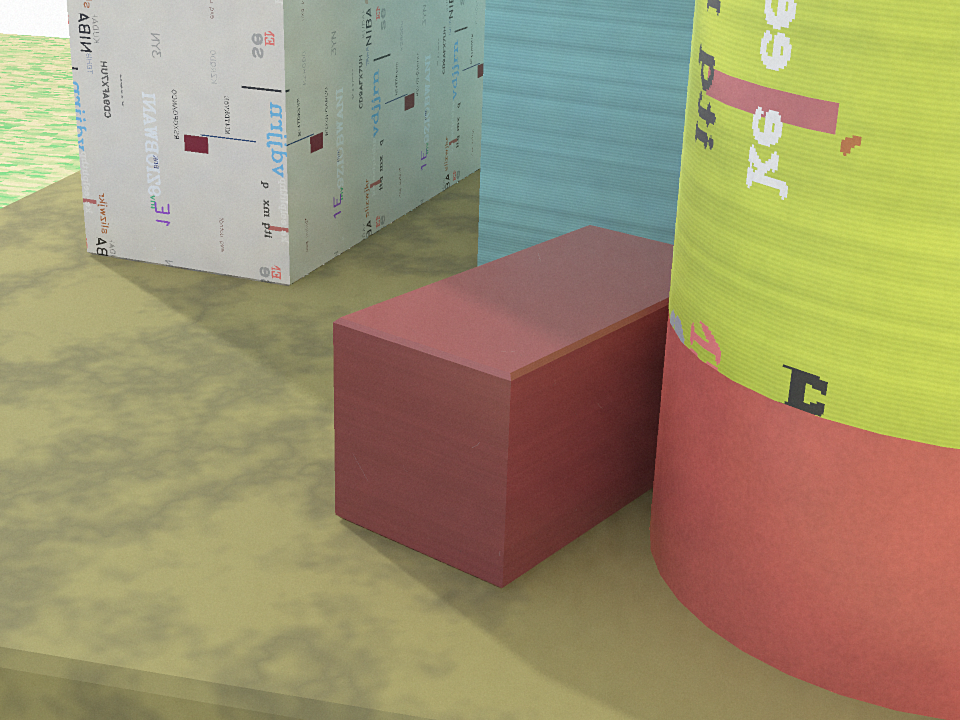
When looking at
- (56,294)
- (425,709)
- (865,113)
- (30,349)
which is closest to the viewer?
(865,113)

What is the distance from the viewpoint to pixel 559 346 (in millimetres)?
207

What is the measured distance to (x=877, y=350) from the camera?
17.0 centimetres

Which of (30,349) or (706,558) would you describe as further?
(30,349)

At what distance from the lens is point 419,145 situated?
401 mm

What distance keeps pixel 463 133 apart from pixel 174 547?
24.1cm

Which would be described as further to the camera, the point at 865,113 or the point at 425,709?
the point at 425,709

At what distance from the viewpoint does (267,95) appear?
1.056ft

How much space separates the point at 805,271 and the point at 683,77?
13.1 cm

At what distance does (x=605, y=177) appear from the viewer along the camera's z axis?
311 millimetres

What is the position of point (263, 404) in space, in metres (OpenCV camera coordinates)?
(-0.043, 0.009, 0.272)

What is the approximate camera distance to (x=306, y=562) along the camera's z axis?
8.52 inches

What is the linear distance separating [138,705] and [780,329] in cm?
10.2

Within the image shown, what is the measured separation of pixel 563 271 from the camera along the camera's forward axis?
0.791 feet

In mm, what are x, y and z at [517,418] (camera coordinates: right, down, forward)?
(6, 9, 200)

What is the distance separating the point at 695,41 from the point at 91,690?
12.4 centimetres

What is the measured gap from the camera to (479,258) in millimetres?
334

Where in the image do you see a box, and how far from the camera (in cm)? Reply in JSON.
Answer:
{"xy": [505, 402], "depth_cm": 19.8}
